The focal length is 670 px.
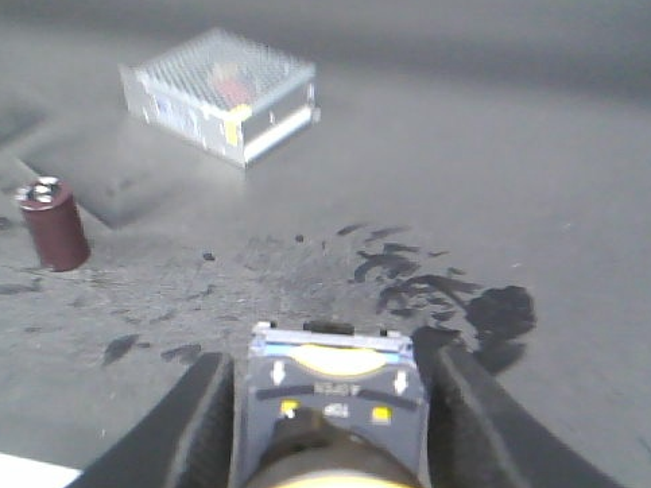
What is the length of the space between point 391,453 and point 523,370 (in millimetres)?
285

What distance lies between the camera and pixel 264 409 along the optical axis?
107 mm

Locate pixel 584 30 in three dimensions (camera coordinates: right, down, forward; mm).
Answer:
(278, -230, 719)

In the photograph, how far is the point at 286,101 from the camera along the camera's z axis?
20.78 inches

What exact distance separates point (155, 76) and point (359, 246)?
0.741 feet

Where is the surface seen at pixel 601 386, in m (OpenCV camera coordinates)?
(0.148, 0.077, 0.362)

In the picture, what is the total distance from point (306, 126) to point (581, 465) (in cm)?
49.4

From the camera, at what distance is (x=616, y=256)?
1.448 feet

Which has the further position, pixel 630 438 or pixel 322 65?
pixel 322 65

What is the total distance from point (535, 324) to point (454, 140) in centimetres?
20.1

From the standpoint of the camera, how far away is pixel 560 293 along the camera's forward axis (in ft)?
1.36

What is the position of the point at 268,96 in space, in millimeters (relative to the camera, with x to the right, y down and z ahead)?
(-44, -114, 514)

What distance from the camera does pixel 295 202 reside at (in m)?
0.48

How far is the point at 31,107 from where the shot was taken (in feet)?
1.86

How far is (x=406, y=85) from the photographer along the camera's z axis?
61.5 centimetres

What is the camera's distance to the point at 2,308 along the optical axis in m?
0.40

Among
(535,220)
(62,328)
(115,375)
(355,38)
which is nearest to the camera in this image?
(115,375)

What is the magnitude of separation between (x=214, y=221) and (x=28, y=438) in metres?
0.18

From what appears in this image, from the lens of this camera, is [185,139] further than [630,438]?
Yes

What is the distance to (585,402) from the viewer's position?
35.3 centimetres

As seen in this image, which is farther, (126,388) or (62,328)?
(62,328)

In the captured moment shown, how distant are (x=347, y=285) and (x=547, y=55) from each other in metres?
0.39

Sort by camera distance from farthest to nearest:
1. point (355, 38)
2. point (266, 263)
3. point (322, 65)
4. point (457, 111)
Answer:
point (355, 38) → point (322, 65) → point (457, 111) → point (266, 263)
